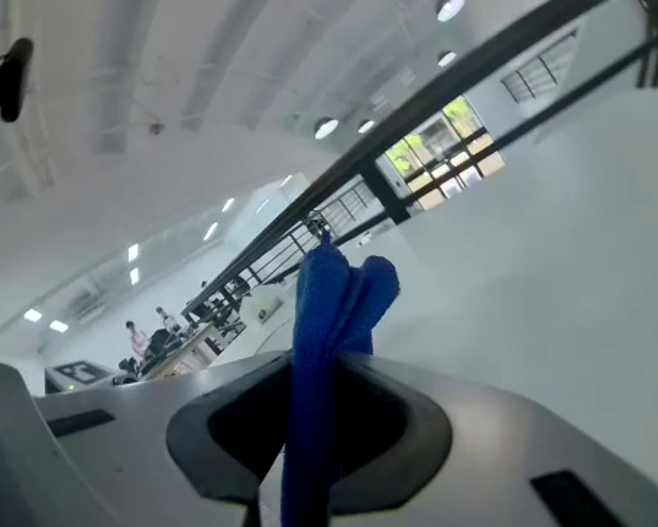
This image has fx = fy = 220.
Looking at this photo, what's the depth of the point at column 336, row 52? Use a full sentence. Answer: From where the picture was taken, the point at column 336, row 52 is about 379 cm away.
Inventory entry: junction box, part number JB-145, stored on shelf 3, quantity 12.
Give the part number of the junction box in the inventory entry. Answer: JB-145
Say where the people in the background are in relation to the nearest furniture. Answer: The people are next to a long desk or counter.
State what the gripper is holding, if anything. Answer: The gripper is holding a blue cloth.
Of the point at column 250, row 102 and the point at column 395, row 255, which one is farther from the camera? Use a full sentence. Answer: Measured from the camera, the farther of the point at column 395, row 255 and the point at column 250, row 102 is the point at column 250, row 102.
How far from the camera would you say the point at column 242, row 55 is? Use a full sentence. Answer: From where the picture was taken, the point at column 242, row 55 is about 266 cm away.
When you look at this picture and think about how far things are from the camera, which would you say is nearer, the point at column 168, row 335 or the cloth @ column 337, row 298? Use a full sentence. Answer: In the comparison between the point at column 168, row 335 and the cloth @ column 337, row 298, the closer to the camera is the cloth @ column 337, row 298.
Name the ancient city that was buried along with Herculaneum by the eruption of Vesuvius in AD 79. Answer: Pompeii
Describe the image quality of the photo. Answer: Bright but soft and slightly blurry
